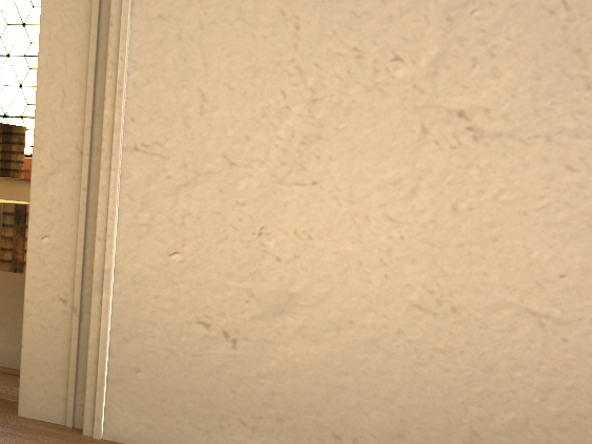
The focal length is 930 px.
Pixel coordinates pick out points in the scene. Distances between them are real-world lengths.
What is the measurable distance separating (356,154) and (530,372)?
1.09m

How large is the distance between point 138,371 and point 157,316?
0.27m

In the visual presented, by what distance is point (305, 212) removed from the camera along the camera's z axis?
12.8 feet

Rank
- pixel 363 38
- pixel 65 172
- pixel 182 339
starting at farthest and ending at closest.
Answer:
pixel 65 172 → pixel 182 339 → pixel 363 38

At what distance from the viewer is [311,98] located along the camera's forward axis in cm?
388

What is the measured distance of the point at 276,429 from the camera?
393 cm

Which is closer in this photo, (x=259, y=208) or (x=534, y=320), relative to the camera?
(x=534, y=320)

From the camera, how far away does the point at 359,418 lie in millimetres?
3825

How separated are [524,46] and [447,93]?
318 millimetres

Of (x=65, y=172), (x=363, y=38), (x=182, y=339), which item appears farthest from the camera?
(x=65, y=172)

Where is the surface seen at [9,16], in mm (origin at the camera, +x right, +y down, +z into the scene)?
(-1669, -1203, 5448)

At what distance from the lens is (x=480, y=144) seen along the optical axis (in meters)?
3.68

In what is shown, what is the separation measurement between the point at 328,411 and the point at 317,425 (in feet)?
0.26

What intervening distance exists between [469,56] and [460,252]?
29.4 inches

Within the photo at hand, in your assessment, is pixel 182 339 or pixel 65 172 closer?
pixel 182 339

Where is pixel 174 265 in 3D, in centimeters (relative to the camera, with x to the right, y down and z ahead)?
(-54, 19, 407)

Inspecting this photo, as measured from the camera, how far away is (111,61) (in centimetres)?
415

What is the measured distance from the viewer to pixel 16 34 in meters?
5.44

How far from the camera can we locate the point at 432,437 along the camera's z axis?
3.73m

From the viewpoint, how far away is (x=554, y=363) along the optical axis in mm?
3599

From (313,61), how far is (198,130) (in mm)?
572

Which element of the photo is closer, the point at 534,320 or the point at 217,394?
the point at 534,320

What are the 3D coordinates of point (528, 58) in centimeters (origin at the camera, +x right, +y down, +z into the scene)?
(85, -60, 363)
